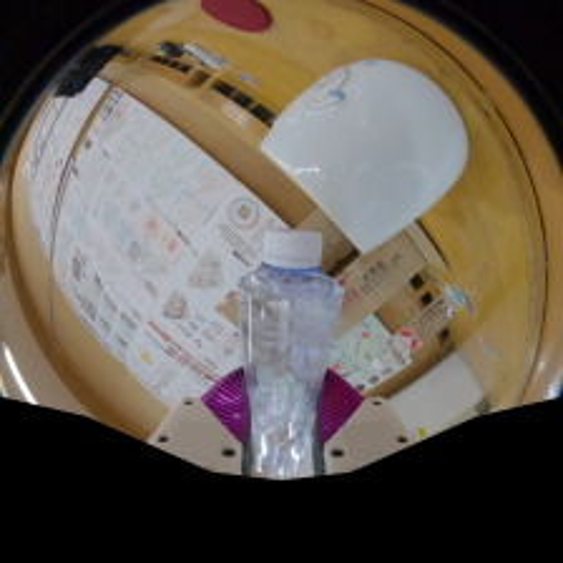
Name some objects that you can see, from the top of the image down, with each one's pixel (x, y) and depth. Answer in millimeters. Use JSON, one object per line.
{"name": "printed paper sheet", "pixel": [152, 237], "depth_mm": 616}
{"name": "cardboard box", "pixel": [370, 280], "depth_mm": 381}
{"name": "printed paper sheet", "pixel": [365, 355], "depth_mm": 711}

